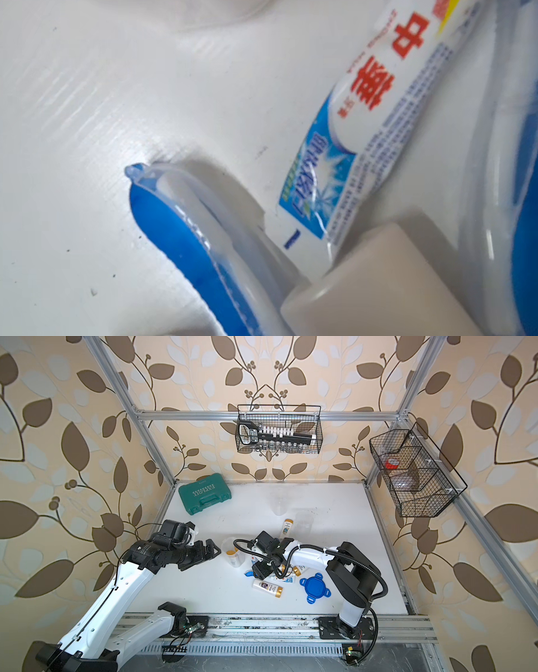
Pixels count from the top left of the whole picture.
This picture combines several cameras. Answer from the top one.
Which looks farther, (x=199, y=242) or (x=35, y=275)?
(x=35, y=275)

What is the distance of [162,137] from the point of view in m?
0.136

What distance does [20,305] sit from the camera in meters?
0.151

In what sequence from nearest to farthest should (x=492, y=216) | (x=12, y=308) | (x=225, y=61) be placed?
(x=492, y=216)
(x=225, y=61)
(x=12, y=308)

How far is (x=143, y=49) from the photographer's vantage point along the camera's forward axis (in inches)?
5.32

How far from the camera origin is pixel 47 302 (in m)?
0.148

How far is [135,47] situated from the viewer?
0.445ft

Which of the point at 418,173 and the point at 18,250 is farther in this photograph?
the point at 18,250

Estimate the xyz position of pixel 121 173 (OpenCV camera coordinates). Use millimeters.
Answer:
(-53, 2, 139)

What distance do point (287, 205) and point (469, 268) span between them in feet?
0.175

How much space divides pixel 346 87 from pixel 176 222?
2.53 inches

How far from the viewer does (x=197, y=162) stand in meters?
0.135

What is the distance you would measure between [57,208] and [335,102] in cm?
10.8

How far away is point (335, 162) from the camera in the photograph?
11.7cm

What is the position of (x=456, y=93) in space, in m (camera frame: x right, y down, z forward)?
(0.052, -0.019, 0.121)

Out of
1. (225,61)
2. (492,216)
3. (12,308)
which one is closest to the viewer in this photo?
(492,216)

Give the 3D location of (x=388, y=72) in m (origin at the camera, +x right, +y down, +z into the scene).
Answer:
(0.031, -0.024, 0.113)

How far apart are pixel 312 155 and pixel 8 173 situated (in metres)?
0.119

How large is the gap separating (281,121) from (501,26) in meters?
0.063

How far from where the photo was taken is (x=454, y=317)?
0.101 m

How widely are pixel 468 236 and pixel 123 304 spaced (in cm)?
11.6

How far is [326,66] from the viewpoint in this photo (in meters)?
0.126
